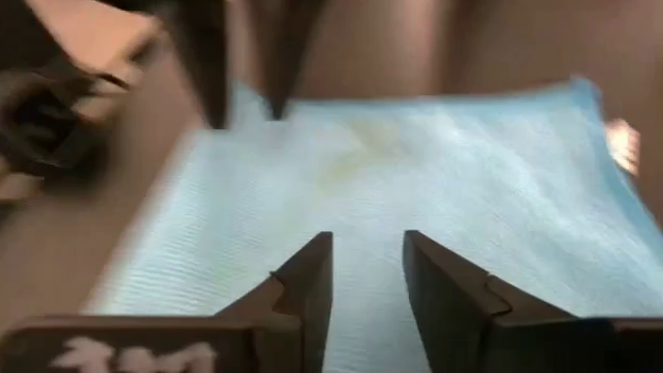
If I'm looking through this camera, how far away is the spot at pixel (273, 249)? 15.4cm
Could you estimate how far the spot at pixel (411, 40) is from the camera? 25.9cm
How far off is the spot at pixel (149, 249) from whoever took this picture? 16.4cm
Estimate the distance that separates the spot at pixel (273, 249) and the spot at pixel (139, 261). 6.5cm
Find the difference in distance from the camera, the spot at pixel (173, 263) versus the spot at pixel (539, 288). 3.1cm
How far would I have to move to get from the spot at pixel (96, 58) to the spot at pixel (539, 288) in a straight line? 38.3cm
